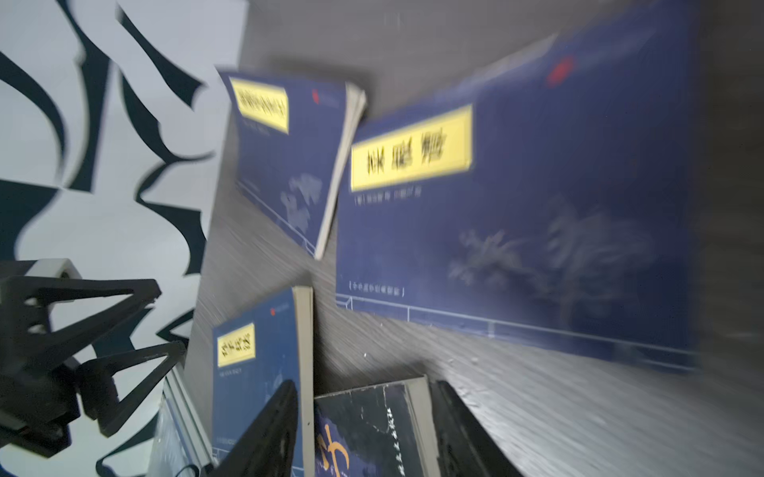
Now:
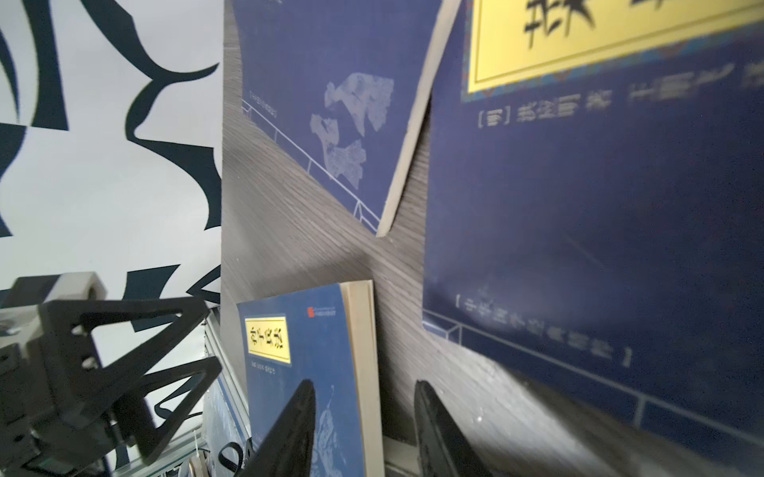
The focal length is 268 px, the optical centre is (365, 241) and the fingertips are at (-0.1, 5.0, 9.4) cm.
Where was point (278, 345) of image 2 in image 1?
[246, 347]
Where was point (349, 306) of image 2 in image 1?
[297, 298]
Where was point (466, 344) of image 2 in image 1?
[354, 308]
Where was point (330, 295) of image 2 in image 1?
[286, 295]
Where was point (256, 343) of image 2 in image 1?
[226, 354]
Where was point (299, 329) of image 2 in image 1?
[263, 327]
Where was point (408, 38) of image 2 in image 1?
[327, 164]
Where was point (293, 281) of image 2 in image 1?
[260, 301]
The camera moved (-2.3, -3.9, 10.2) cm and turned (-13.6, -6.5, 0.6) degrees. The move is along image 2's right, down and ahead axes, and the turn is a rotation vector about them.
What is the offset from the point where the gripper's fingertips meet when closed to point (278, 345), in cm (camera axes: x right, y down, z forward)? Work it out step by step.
Same point in image 1: (246, 347)
Lens distortion: small
Corrected for the turn = (246, 347) rotated by (13.6, 6.5, -0.6) degrees = (287, 277)
Parallax in y = 277 - 345 = -68 px
Pixels from centre = 277 - 241 = 36 px
Depth = (focal length * move down - pixels from centre * move ahead) / parallax = (268 * (-3.9) - 36 * 10.2) / (-68) = (-1045.2 - 367.2) / (-68) = -1412.4 / (-68) = 20.8 cm
Right of the camera ~ -6.7 cm
Down from the camera ~ 7.6 cm
Offset = (right, down, depth) - fingertips = (-6.7, 7.6, 20.8) - (-0.1, 5.0, 9.4) = (-6.6, 2.6, 11.4) cm
Between the fingers? no
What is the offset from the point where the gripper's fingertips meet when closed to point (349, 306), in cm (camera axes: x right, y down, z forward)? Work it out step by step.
Same point in image 1: (297, 298)
Lens distortion: small
Corrected for the turn = (297, 298) rotated by (13.6, 6.5, -0.6) degrees = (330, 233)
Parallax in y = 233 - 306 = -73 px
Pixels from centre = 233 - 241 = -8 px
Depth = (focal length * move down - pixels from centre * move ahead) / parallax = (268 * (-3.9) - (-8) * 10.2) / (-73) = (-1045.2 - (-81.6)) / (-73) = -963.6 / (-73) = 13.2 cm
Right of the camera ~ -0.8 cm
Down from the camera ~ 3.0 cm
Offset = (right, down, depth) - fingertips = (-0.8, 3.0, 13.2) - (-0.1, 5.0, 9.4) = (-0.7, -2.0, 3.8) cm
Between the fingers? no
